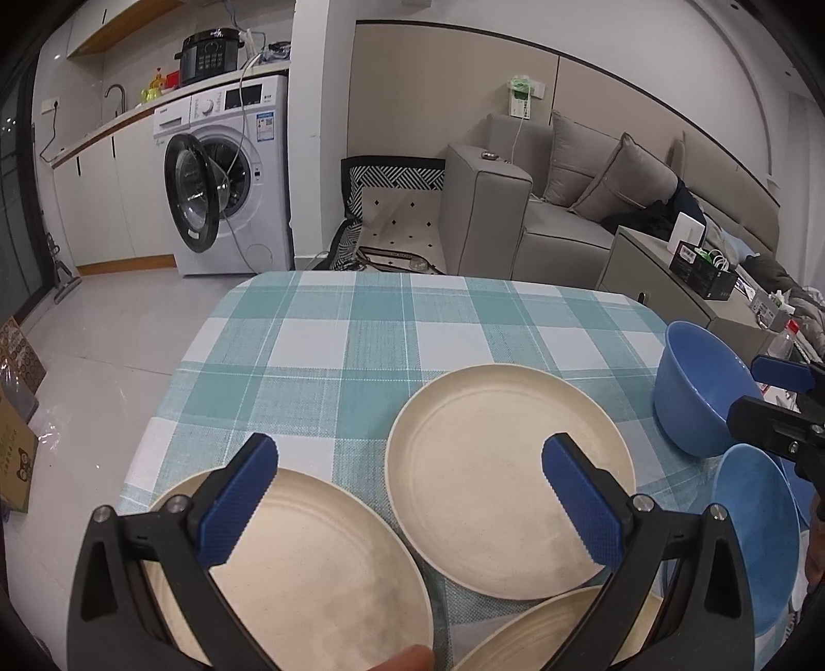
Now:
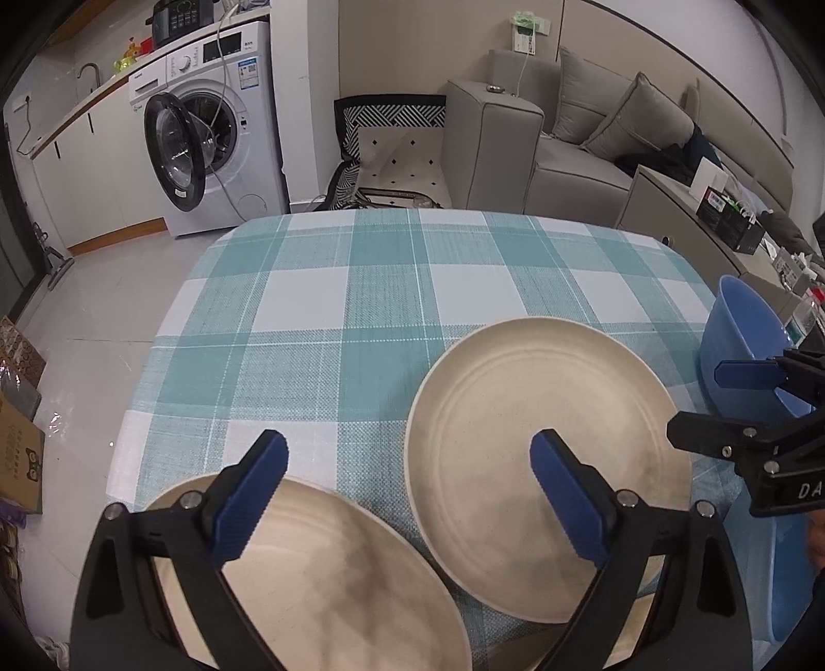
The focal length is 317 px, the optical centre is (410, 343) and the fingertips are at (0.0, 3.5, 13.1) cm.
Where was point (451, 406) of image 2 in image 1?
[424, 430]
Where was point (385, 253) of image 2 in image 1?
[380, 310]
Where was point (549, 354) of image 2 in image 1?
[510, 394]
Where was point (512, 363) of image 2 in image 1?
[478, 399]
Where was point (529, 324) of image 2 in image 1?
[494, 369]
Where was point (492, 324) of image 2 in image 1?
[463, 368]
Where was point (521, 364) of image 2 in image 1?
[485, 401]
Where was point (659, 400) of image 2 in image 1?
[608, 433]
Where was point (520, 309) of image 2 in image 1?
[488, 358]
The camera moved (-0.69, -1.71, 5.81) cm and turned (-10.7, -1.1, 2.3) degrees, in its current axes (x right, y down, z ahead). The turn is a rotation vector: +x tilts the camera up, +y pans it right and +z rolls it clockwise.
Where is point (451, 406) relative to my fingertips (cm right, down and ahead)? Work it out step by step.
Match in image 1: (424, 430)
Lens distortion: small
With the camera's turn undone = (424, 430) rotated by (10.7, 1.1, -2.3) degrees = (432, 368)
Parallax in y = 368 - 406 = -38 px
Pixels from centre = 368 - 343 = 25 px
Depth = (focal length × move down - pixels from centre × move ahead) / parallax = (317 × (-1.71) - 25 × 5.81) / (-38) = (-542.07 - 145.25) / (-38) = -687.32 / (-38) = 18.1 cm
Right of the camera = (x - centre x) × depth / focal length = (451 - 410) × 18.1 / 317 = 2.3 cm
Down from the camera = (y - centre y) × depth / focal length = (406 - 343) × 18.1 / 317 = 3.6 cm
Offset = (right, down, depth) - fingertips = (2.3, 3.6, 18.1) - (0.0, 3.5, 13.1) = (2.3, 0.1, 5.0) cm
Between the fingers? no
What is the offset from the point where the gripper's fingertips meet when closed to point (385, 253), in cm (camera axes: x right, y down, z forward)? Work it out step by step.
Match in image 1: (380, 310)
Lens distortion: small
With the camera's turn undone = (380, 310) rotated by (10.7, 1.1, -2.3) degrees = (383, 250)
Parallax in y = 250 - 253 = -3 px, too small to triangulate
Depth ≈ 29.7 cm
Right of the camera ≈ -2.4 cm
Down from the camera ≈ -8.7 cm
Offset = (right, down, depth) - fingertips = (-2.4, -8.7, 29.7) - (0.0, 3.5, 13.1) = (-2.4, -12.2, 16.6) cm
Between the fingers? no
